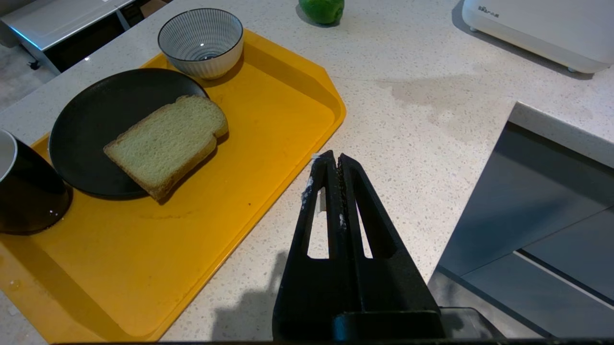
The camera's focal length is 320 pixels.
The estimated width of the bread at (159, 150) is 13.2 cm.
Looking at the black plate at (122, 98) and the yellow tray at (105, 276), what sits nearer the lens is the yellow tray.
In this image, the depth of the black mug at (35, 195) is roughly 31.9 cm.
